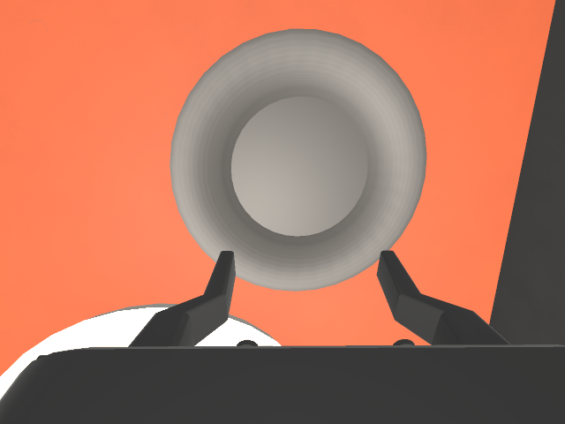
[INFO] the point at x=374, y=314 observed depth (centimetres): 24.8
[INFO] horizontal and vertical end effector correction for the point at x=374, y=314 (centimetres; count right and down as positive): (6.0, 11.1)
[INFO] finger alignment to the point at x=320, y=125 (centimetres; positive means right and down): (1.5, -2.2)
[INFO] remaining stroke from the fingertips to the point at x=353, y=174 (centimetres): 10.3
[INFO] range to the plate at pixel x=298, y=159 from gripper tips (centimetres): 10.1
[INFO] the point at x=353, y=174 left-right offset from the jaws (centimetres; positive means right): 3.8
